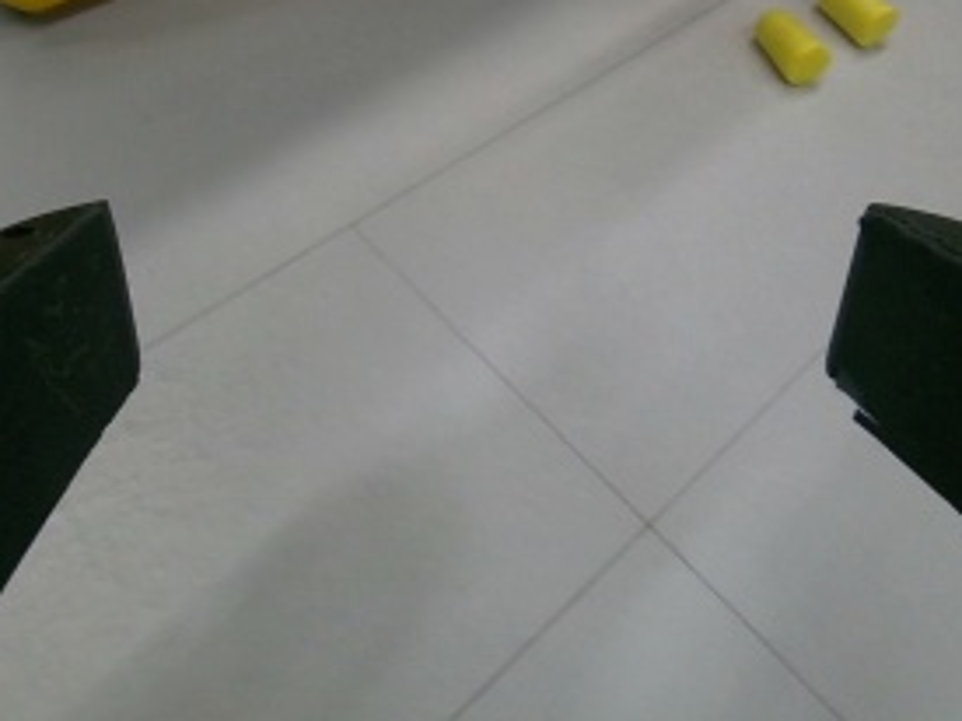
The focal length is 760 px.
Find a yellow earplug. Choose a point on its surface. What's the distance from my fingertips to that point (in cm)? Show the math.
Where the fingertips would meet: at (464, 268), depth: about 10.8 cm
Yellow earplug: at (799, 54), depth: about 20.9 cm
Ahead = object depth - fingertip depth = 20.9 - 10.8 = 10.1 cm
Right of the fingertips: about 9.7 cm
Down from the fingertips: about -6.4 cm
Distance = sqrt(ahead^2 + right^2 + down^2) = sqrt(10.1^2 + 9.7^2 + (-6.4)^2) = 15.4 cm
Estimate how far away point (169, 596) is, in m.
0.13
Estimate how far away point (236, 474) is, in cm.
14.3
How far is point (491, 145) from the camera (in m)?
0.20
